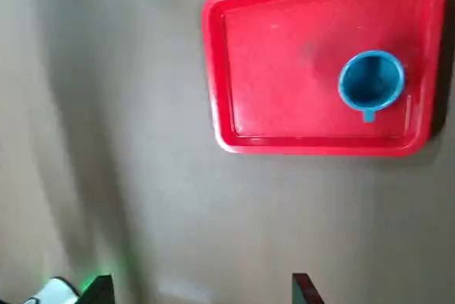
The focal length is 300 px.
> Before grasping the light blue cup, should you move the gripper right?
Yes.
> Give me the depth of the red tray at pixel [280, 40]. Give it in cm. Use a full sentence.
Relative to the camera, the red tray sits at a depth of 47.9 cm.
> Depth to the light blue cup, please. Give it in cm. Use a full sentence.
By my estimate, the light blue cup is 43.7 cm from the camera.
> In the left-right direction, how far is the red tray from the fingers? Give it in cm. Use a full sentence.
Relative to the jaws, the side-to-side position of the red tray is 10.1 cm right.
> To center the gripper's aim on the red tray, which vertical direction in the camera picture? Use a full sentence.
For the fingers to point right at the red tray, the wrist-cam view says move up.
